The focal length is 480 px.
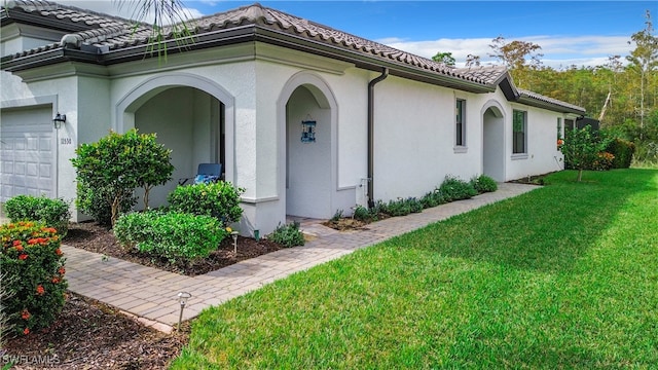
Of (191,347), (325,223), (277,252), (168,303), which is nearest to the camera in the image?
(191,347)

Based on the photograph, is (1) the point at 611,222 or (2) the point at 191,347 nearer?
(2) the point at 191,347

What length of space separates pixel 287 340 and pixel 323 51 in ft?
18.8

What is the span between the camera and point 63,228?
834 cm

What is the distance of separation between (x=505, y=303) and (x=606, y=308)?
37.6 inches

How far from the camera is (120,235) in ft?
23.3

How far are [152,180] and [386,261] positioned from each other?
4167mm

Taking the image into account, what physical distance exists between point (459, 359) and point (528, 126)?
17.6 meters

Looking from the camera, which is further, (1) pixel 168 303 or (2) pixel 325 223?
(2) pixel 325 223

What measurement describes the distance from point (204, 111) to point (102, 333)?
7580 millimetres

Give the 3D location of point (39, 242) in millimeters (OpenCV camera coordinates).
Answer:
(-2525, 498, 4188)

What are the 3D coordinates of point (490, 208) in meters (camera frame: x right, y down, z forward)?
(3.86, 0.55, 11.44)

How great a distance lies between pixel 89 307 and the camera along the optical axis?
488cm

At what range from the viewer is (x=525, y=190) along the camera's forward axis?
15.1 metres

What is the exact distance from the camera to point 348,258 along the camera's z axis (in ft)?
22.3

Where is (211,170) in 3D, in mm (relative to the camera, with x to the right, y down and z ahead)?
(-2451, -310, 9992)

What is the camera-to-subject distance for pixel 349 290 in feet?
17.5

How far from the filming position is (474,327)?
429 centimetres

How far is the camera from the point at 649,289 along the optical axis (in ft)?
17.6

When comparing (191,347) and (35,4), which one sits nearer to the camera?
(191,347)

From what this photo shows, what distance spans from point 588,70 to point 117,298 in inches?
2102

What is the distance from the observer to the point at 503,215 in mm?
10383

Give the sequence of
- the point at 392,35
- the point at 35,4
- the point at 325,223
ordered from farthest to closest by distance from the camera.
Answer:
the point at 392,35 → the point at 35,4 → the point at 325,223
